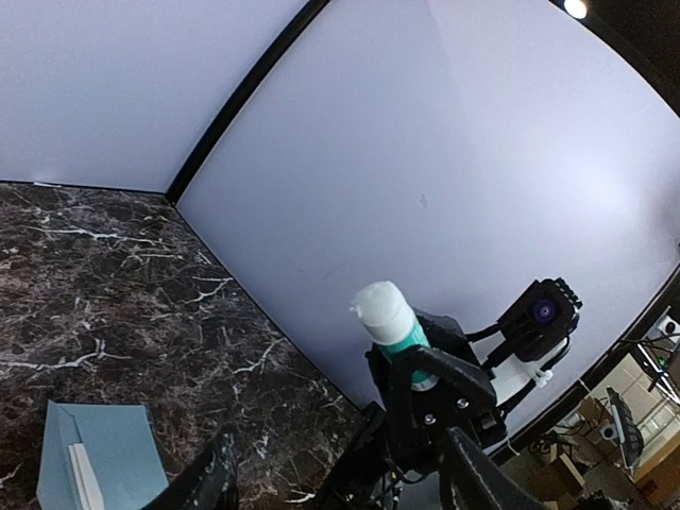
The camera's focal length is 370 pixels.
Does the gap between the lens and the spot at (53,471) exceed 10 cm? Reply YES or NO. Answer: YES
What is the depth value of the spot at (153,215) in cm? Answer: 75
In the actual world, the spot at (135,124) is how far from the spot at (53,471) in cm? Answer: 66
